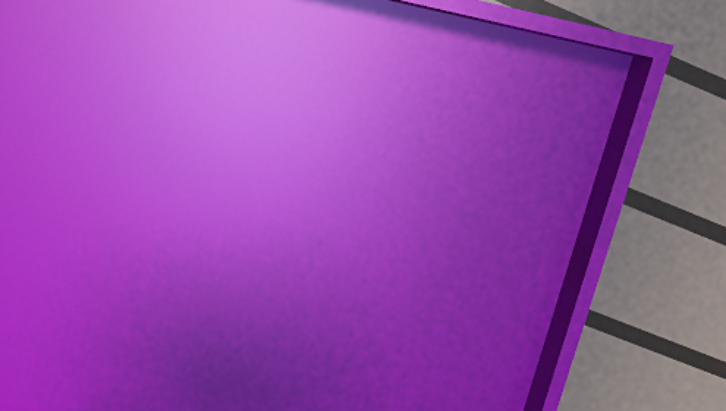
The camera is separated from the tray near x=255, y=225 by twenty-seven centimetres.
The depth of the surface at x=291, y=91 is twenty-six centimetres.
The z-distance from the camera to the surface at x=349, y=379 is twenty-eight centimetres.
